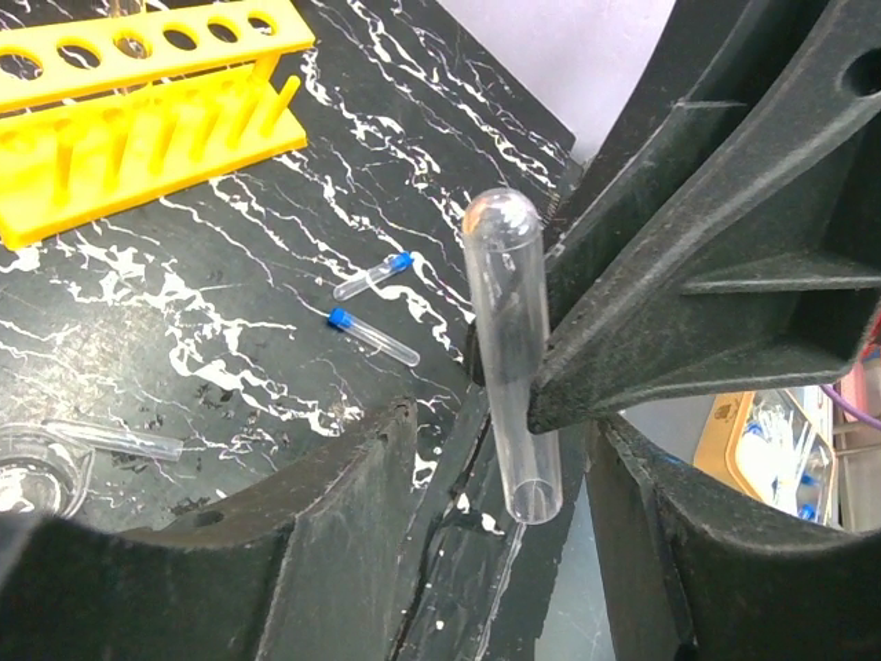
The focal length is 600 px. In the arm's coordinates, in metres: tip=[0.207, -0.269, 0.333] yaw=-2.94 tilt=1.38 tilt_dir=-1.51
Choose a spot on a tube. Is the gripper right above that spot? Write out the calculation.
Tube: at (511, 357)
Going straight down, the gripper lands at: (495, 407)
Offset right in the picture ≈ -0.027 m, ignoring height (the point only appears right of the landing spot because of the viewpoint)
Offset up in the picture ≈ -0.008 m, ignoring height (the point only appears above the landing spot because of the viewpoint)
Picture right, in the arm's axes = (cos(yaw), sin(yaw)) = (cos(-2.94), sin(-2.94)) = (-0.980, -0.200)
Picture up, in the arm's axes = (-sin(yaw), cos(yaw)) = (0.200, -0.980)
Move = offset right × picture right + offset up × picture up = -0.027 × (-0.980, -0.200) + (-0.008) × (0.200, -0.980) = (0.025, 0.013) m
Goal = tip + move = (0.207, -0.269) + (0.025, 0.013) = (0.232, -0.256) m
Length of the move = √(0.025² + 0.013²) = 0.028 m
Lined up (within 0.02 m)? 0.028 ≥ 0.02, so no
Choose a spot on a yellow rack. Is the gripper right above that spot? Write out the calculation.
Yellow rack: at (112, 110)
Going straight down, the gripper lands at: (495, 407)
Offset right in the picture ≈ -0.119 m
Offset up in the picture ≈ 0.269 m
Picture right, in the arm's axes = (cos(yaw), sin(yaw)) = (cos(-2.94), sin(-2.94)) = (-0.980, -0.200)
Picture up, in the arm's axes = (-sin(yaw), cos(yaw)) = (0.200, -0.980)
Move = offset right × picture right + offset up × picture up = -0.119 × (-0.980, -0.200) + 0.269 × (0.200, -0.980) = (0.170, -0.240) m
Goal = tip + move = (0.207, -0.269) + (0.170, -0.240) = (0.377, -0.509) m
Length of the move = √(0.170² + (-0.240)²) = 0.294 m
Lined up (within 0.02 m)? 0.294 ≥ 0.02, so no
